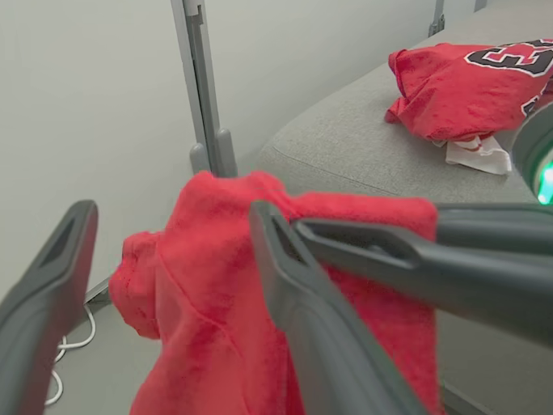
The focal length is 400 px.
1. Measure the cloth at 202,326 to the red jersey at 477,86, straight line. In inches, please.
16.8in
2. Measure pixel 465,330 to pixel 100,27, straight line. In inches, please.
24.7in
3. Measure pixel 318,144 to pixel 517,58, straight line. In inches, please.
9.2in
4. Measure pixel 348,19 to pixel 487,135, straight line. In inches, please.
30.7in
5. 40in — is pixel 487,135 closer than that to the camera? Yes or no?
yes
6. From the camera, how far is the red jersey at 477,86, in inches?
17.5in
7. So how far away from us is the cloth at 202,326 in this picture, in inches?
4.7in
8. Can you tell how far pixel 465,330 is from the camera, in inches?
18.4in
